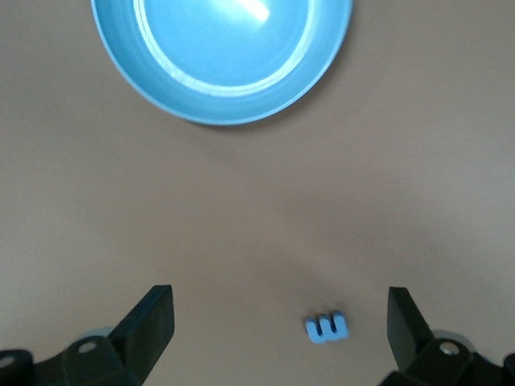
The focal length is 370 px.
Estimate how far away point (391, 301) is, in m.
0.144
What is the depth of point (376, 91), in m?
0.307
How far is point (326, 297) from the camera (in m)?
0.344
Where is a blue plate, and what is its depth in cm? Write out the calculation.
Position in the image: (221, 28)
Edge pixels: (100, 32), (345, 32)
Span in pixels = 345 − 100 = 245 px
Physical span ≈ 19.0 cm
Depth = focal length × physical span / span in pixels = 370 × 19.0 / 245 = 28.7 cm
